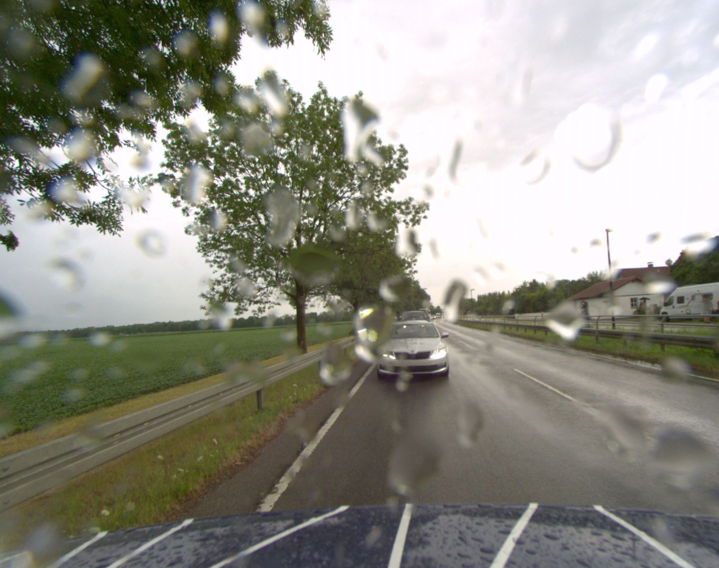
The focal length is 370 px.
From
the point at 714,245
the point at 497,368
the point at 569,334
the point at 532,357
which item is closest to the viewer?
the point at 497,368

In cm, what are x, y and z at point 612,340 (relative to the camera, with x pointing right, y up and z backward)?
(931, -205, -1219)

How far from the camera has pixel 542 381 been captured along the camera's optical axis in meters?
7.96

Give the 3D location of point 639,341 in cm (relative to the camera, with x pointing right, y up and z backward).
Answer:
(912, -182, -1069)

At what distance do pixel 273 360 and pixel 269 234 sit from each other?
10537 mm

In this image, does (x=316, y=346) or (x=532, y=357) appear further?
(x=316, y=346)

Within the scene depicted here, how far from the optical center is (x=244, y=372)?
19.9 meters

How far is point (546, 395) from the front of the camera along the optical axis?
6.49 meters

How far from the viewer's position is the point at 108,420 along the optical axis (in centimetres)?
1165

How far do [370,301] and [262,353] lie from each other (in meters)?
17.7

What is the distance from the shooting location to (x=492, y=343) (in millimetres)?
18817

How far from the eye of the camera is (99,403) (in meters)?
14.5

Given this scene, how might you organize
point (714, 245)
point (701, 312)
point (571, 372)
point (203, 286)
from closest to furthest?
point (571, 372)
point (203, 286)
point (701, 312)
point (714, 245)

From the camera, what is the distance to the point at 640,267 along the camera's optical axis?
5039 cm

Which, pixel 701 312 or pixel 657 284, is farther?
pixel 657 284

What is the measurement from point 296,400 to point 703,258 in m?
32.1

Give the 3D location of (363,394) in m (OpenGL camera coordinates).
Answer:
(0.13, -2.40, -7.83)

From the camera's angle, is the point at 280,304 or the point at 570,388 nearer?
the point at 570,388

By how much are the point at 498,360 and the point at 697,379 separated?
544 cm

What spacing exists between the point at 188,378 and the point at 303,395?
14947mm

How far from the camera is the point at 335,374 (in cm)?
1011

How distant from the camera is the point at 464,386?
26.3 feet

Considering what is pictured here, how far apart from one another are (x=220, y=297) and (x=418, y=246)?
11.6m
